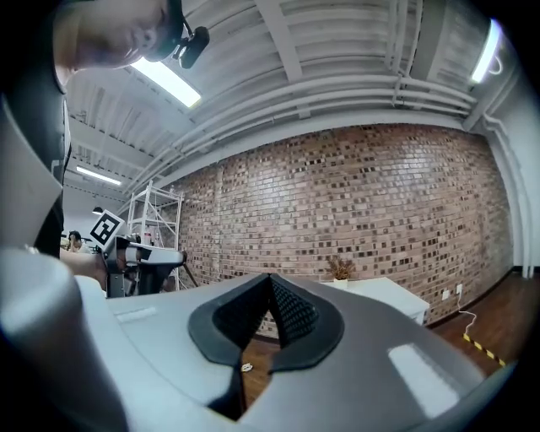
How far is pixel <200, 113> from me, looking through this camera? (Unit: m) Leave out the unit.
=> 1.501
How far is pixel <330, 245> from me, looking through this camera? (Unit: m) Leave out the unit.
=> 1.067
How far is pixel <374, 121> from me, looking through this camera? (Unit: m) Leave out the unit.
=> 1.076
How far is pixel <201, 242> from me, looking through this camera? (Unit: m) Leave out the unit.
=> 1.628
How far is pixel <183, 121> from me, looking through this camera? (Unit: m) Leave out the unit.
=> 1.475
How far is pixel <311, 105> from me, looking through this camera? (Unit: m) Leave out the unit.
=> 1.141
